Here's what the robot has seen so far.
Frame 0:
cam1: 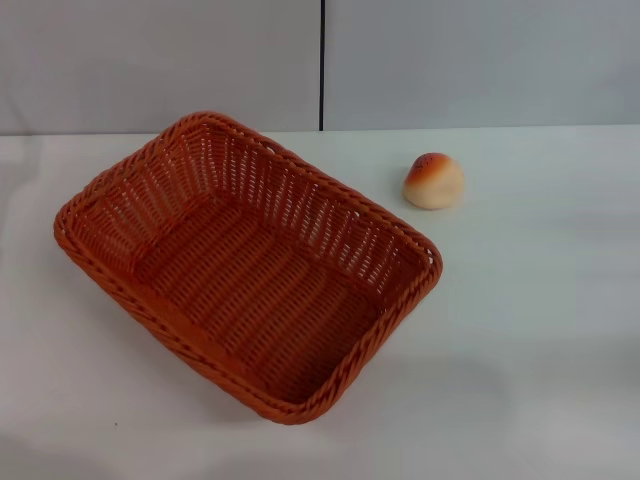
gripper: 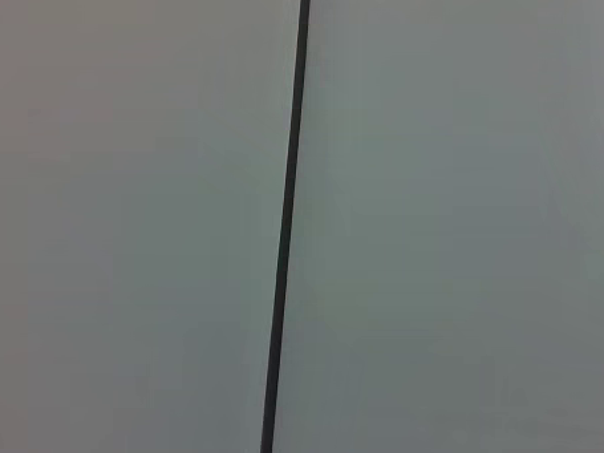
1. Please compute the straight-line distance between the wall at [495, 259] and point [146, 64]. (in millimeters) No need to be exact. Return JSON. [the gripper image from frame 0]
{"result_mm": 166}
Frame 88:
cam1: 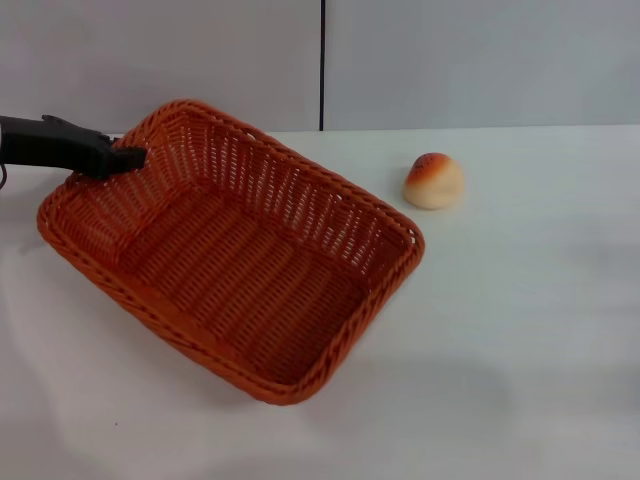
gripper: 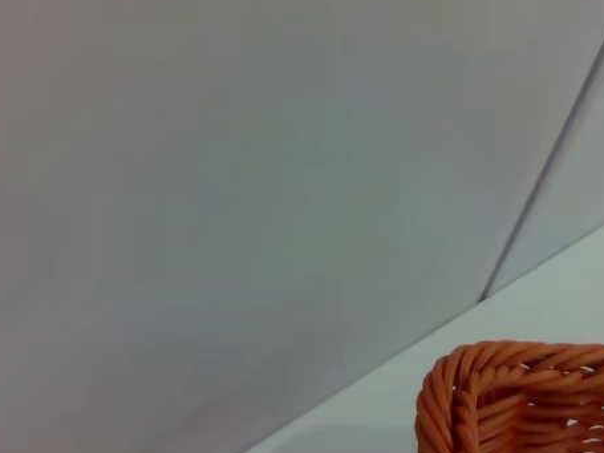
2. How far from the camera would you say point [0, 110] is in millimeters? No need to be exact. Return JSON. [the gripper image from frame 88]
{"result_mm": 139}
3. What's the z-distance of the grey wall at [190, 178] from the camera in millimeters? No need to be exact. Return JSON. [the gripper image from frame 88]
{"result_mm": 183}
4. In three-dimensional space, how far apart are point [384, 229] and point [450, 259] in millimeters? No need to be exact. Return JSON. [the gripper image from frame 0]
{"result_mm": 30}
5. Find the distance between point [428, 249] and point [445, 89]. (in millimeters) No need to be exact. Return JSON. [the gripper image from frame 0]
{"result_mm": 77}
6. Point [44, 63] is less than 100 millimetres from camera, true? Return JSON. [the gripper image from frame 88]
{"result": false}
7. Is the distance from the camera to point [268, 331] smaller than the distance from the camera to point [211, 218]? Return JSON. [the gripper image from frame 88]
{"result": false}
